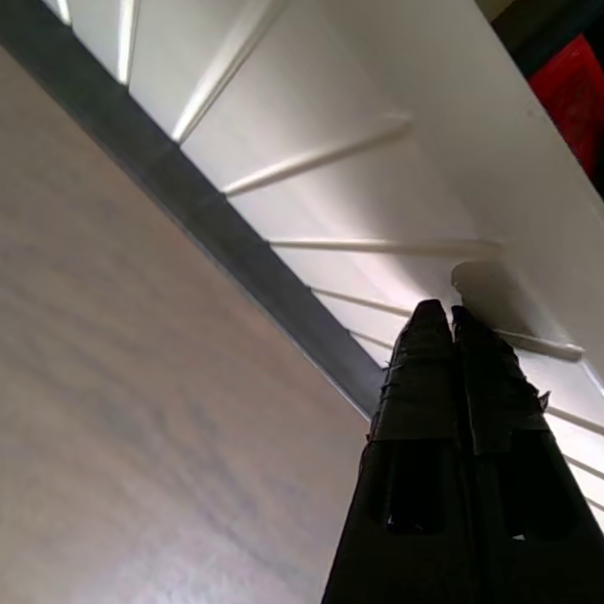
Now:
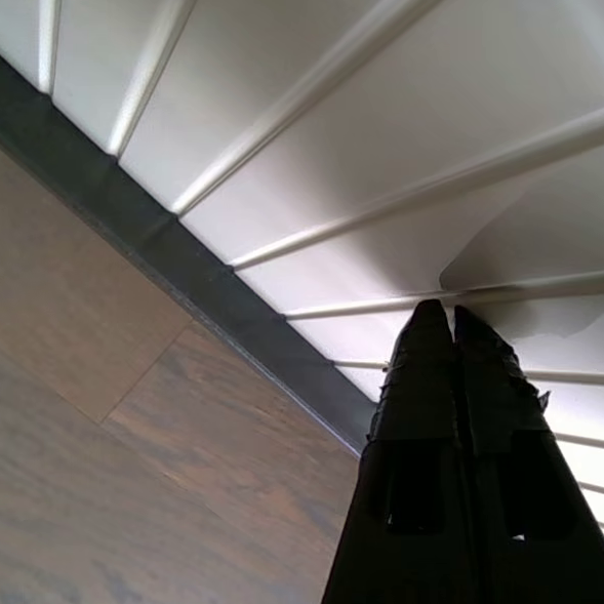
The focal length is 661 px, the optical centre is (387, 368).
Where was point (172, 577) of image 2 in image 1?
[243, 413]
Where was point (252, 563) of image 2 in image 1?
[314, 413]
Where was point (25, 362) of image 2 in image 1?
[135, 199]
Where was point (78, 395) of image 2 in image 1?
[178, 236]
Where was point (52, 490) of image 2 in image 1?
[149, 318]
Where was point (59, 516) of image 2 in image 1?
[153, 342]
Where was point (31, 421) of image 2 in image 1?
[136, 254]
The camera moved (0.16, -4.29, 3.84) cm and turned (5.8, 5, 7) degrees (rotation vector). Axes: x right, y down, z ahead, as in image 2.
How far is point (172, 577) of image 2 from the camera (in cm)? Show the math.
Same point in image 1: (243, 413)
Lens distortion: small
Without the rotation = (243, 413) rotated by (-5.8, -5, -7) degrees = (190, 504)
Disparity in y = 504 - 577 = -73 px
Pixels from centre = 504 - 368 = 136 px
Depth = (focal length * move down - pixels from centre * move ahead) / disparity = (661 * (-4.29) - 136 * 3.84) / (-73) = (-2835.69 - 522.24) / (-73) = -3357.93 / (-73) = 46.0 cm
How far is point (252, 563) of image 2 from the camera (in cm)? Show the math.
Same point in image 1: (314, 413)
Lens distortion: small
Without the rotation = (314, 413) rotated by (-5.8, -5, -7) degrees = (264, 494)
Disparity in y = 494 - 563 = -69 px
Pixels from centre = 494 - 368 = 126 px
Depth = (focal length * move down - pixels from centre * move ahead) / disparity = (661 * (-4.29) - 126 * 3.84) / (-69) = (-2835.69 - 483.84) / (-69) = -3319.53 / (-69) = 48.1 cm
